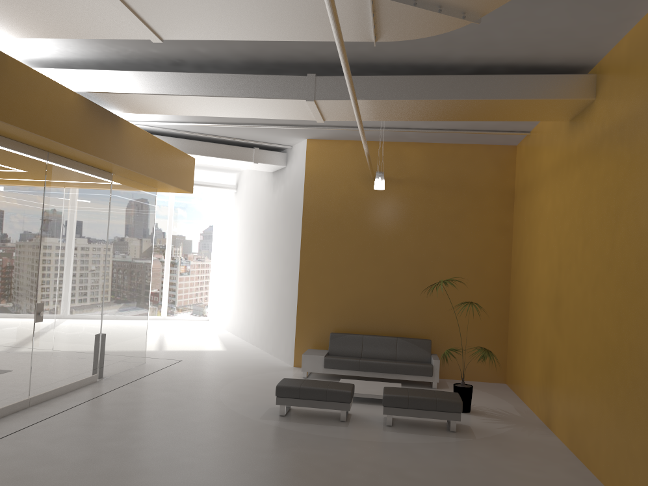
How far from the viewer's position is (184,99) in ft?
24.2

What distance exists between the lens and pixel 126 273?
32.2 feet

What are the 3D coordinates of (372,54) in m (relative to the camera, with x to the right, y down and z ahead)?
(0.56, -2.19, 6.69)

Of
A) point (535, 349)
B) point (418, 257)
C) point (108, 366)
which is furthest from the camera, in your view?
point (418, 257)

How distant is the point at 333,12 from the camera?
3.96 meters

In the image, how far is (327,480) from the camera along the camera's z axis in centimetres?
543

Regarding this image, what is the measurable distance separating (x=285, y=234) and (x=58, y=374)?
5.51 metres

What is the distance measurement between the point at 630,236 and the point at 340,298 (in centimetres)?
644

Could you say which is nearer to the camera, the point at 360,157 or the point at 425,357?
the point at 425,357

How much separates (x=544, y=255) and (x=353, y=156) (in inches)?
171

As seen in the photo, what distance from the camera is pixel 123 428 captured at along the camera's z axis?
6.69 metres

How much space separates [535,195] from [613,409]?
4.38 m

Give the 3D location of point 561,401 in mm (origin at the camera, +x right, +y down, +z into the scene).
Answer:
(2996, 2001, 7248)

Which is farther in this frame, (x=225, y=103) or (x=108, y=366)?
(x=108, y=366)

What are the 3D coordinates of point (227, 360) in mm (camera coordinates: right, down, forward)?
(-1936, 2358, 11525)

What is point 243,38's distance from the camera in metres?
5.43

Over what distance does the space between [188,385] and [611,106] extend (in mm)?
7048

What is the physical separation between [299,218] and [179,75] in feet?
15.7

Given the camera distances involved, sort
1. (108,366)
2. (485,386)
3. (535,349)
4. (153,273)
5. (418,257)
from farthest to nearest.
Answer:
1. (153,273)
2. (418,257)
3. (485,386)
4. (108,366)
5. (535,349)

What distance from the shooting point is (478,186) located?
1099 centimetres

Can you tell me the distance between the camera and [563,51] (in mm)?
6288

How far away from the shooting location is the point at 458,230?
1100 centimetres

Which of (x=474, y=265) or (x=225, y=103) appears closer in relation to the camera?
(x=225, y=103)
